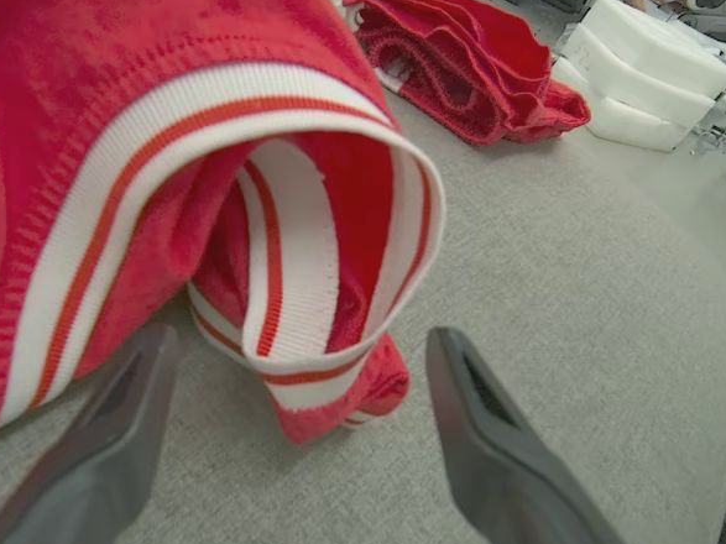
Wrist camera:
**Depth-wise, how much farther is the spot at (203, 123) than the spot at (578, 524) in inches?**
1.6 in

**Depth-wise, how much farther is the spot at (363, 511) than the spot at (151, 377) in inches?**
2.7 in

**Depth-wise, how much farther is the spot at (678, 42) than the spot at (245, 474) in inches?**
67.7 in

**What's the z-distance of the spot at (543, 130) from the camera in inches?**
16.2 in

